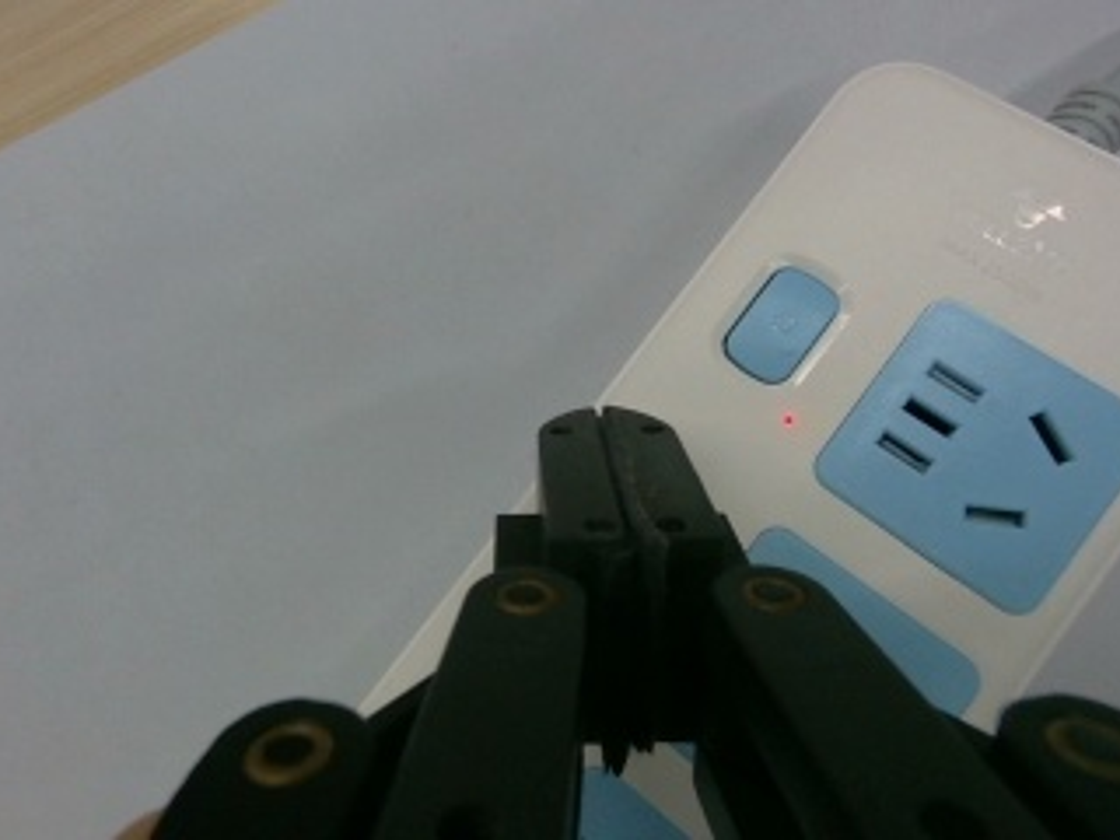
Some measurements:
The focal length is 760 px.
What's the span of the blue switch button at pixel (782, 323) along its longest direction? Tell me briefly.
Roughly 1.8 cm at its longest.
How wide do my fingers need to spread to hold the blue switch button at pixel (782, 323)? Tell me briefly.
The blue switch button at pixel (782, 323): about 1.1 cm.
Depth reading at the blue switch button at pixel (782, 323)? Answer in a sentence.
Its depth is about 11.5 cm.
